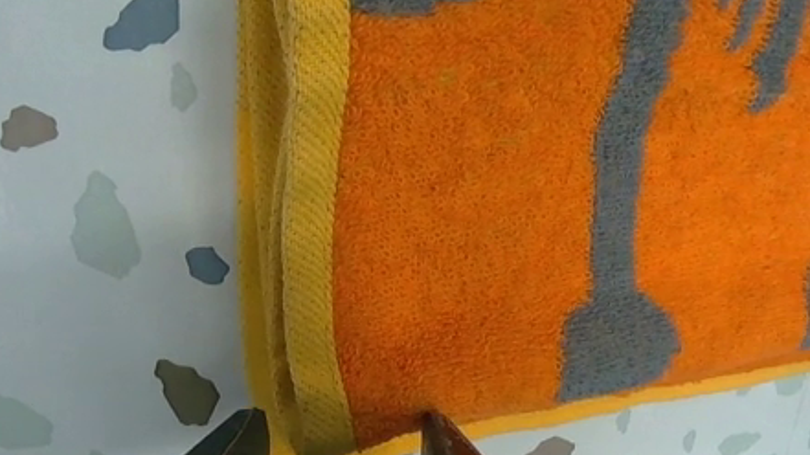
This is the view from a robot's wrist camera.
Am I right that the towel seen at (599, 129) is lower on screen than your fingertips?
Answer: No
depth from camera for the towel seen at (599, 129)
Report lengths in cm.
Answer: Approx. 14.9 cm
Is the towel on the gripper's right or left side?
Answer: Right
